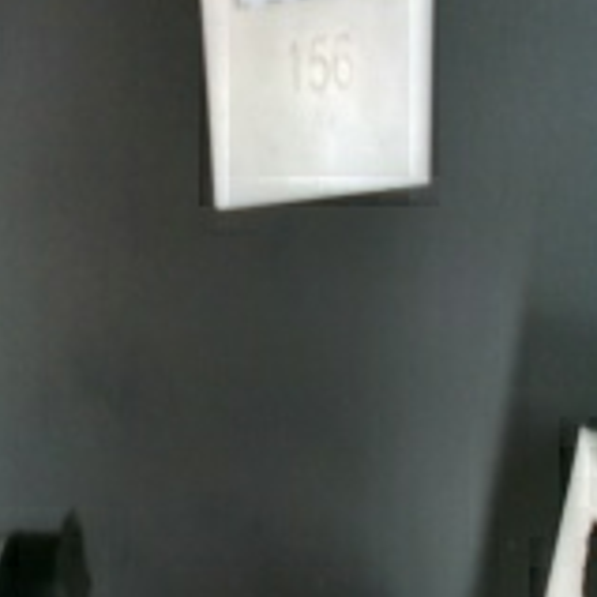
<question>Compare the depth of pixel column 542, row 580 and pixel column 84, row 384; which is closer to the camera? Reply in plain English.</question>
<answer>Pixel column 84, row 384 is closer.</answer>
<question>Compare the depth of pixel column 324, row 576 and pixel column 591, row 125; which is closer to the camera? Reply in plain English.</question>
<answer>Pixel column 591, row 125 is closer.</answer>
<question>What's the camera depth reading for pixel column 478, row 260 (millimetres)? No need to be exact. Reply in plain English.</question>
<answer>About 139 millimetres from the camera.</answer>
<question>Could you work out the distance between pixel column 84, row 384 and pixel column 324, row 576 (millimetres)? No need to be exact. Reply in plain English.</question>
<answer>roughly 66 millimetres</answer>
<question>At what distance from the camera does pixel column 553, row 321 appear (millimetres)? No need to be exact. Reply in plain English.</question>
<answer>Around 144 millimetres.</answer>
